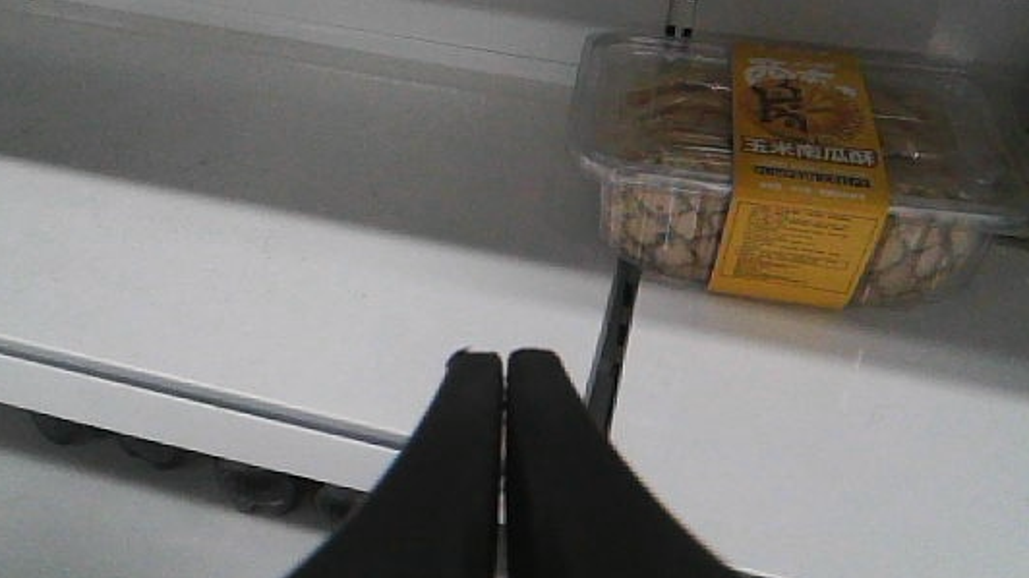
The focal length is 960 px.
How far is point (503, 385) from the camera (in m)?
0.10
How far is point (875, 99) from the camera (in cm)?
53.7
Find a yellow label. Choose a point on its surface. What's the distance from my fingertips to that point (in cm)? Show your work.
Where the fingertips would meet: pixel (505, 416), depth ~ 12.0 cm
Yellow label: pixel (809, 203), depth ~ 46.2 cm
Ahead = object depth - fingertip depth = 46.2 - 12.0 = 34.2 cm
Right of the fingertips ~ 14.7 cm
Down from the fingertips ~ -1.8 cm
Straight-line distance = sqrt(ahead**2 + right**2 + down**2) = sqrt(34.2**2 + 14.7**2 + (-1.8)**2) = 37.3 cm
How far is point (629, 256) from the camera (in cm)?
53.1
